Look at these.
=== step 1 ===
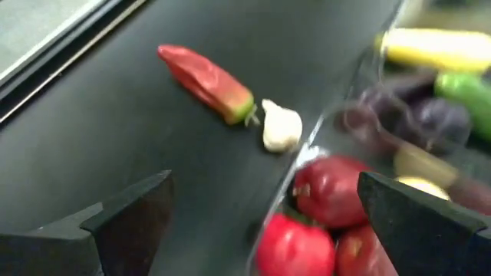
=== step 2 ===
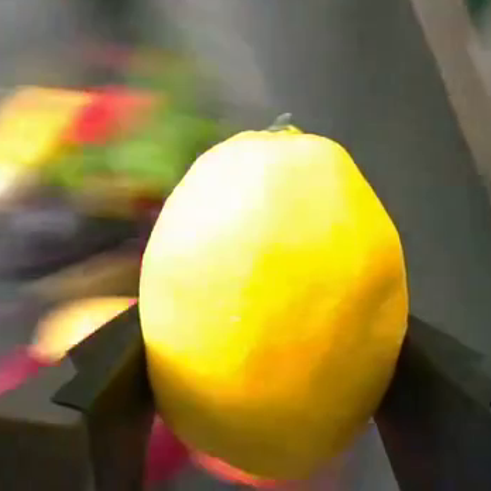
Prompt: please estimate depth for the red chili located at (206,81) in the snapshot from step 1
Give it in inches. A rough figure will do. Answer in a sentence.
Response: Its depth is about 11in.

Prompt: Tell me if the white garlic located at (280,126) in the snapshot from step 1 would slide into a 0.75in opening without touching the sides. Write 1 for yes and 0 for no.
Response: 0

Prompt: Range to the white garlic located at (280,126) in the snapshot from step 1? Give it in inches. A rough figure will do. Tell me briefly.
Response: 10in.

